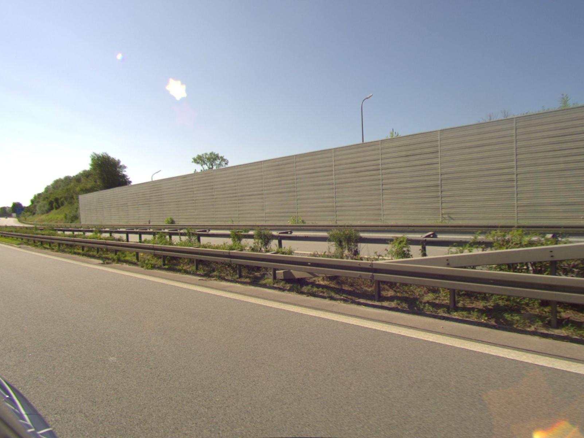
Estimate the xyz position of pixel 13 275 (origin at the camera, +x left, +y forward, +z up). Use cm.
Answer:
(815, 1097, -161)

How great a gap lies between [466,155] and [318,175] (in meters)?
11.0

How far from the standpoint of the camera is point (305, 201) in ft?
96.0

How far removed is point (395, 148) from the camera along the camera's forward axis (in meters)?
23.5

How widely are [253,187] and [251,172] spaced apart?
1.35 metres

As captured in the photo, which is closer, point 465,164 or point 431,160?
point 465,164

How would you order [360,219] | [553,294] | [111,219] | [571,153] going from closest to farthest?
[553,294], [571,153], [360,219], [111,219]

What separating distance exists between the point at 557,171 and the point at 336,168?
13.6 metres

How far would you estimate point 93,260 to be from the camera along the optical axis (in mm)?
15778

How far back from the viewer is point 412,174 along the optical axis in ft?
74.7

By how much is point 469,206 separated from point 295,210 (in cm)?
1368

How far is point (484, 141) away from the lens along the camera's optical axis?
19823 mm

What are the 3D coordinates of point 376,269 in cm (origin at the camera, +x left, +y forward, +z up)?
(-143, 614, -83)

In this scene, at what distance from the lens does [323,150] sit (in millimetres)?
27621

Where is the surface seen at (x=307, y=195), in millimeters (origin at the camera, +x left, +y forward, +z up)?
(-1219, 29103, 1831)

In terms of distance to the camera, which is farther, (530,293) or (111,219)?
(111,219)

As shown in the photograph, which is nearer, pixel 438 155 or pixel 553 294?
pixel 553 294

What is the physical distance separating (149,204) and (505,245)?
1971 inches

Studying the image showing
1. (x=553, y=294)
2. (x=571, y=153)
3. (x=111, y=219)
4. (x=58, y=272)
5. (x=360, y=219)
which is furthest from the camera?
(x=111, y=219)

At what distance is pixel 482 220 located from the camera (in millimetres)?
20120

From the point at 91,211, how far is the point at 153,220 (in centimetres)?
2808

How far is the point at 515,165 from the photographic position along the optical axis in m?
18.8

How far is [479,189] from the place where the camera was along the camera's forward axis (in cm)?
2011
